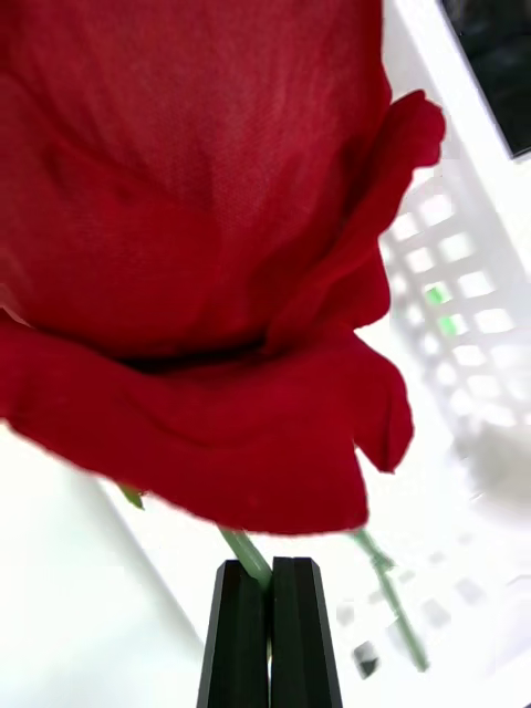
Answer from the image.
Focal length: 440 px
1. What's the distance from my viewpoint to the spot at pixel column 458, row 360? Tell me briefly.
Looks like 0.317 meters.
2. How far away from the viewer does the spot at pixel column 191, row 628 sit? Tell me briefly.
0.321 meters, roughly.
3. What's the 3D distance the spot at pixel column 66, row 472 to the spot at pixel column 191, row 628? Tell me briefly.
roughly 0.149 meters
4. How far into the scene is the spot at pixel column 418, row 324, counting from the camera? Tell me briefly.
The spot at pixel column 418, row 324 sits about 0.321 meters away.
5. Now find how far the spot at pixel column 425, row 53 is from the spot at pixel column 91, row 685. Tell me briefly.
About 0.449 meters apart.
6. Would the spot at pixel column 91, row 685 be farther from the viewpoint than the spot at pixel column 425, row 53? Return a boolean.
True
7. Are the camera and the spot at pixel column 458, row 391 separated by more than 0.18 meters? Return a boolean.
True
